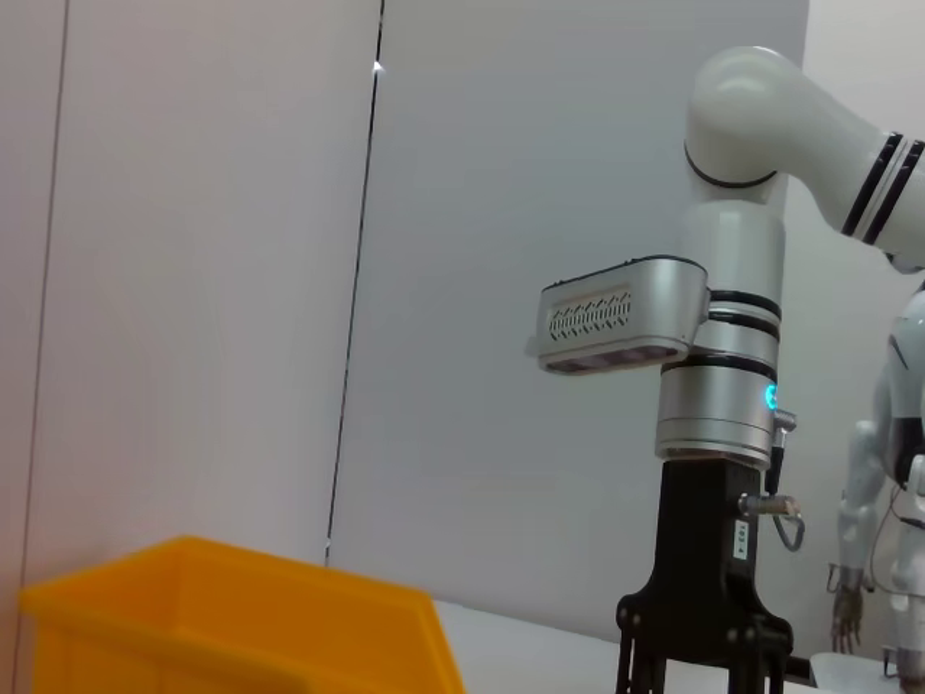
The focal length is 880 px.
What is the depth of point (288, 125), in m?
0.742
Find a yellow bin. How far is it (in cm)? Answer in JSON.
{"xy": [191, 615], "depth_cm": 58.5}
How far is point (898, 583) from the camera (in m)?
1.685
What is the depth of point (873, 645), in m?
2.295
